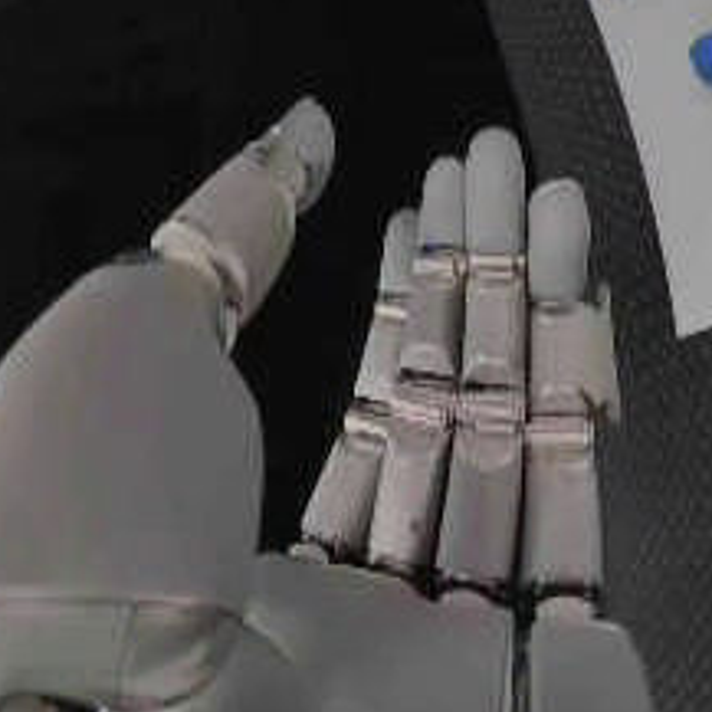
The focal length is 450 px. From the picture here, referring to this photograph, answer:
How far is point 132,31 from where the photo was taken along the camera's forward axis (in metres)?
0.879

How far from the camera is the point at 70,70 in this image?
85.5 centimetres

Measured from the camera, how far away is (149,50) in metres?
0.866

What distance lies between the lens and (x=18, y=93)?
838mm
